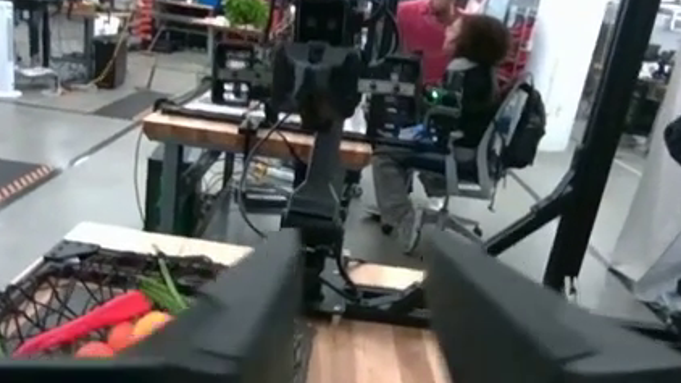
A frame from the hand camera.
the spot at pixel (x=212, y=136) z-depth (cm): 169.8
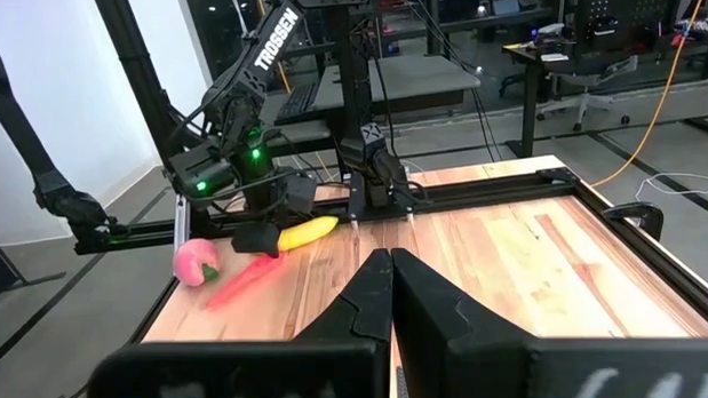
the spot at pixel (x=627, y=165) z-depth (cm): 242.2
